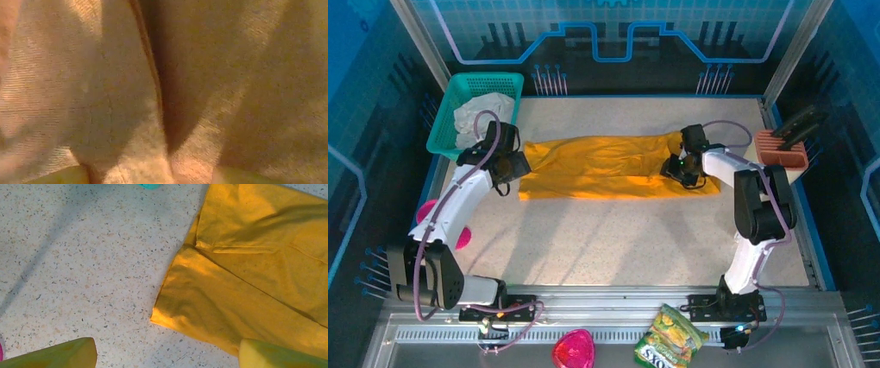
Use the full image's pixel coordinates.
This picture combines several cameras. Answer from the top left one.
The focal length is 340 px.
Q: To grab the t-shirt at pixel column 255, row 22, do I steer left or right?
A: right
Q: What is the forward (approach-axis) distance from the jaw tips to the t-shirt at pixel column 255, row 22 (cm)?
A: around 1.5 centimetres
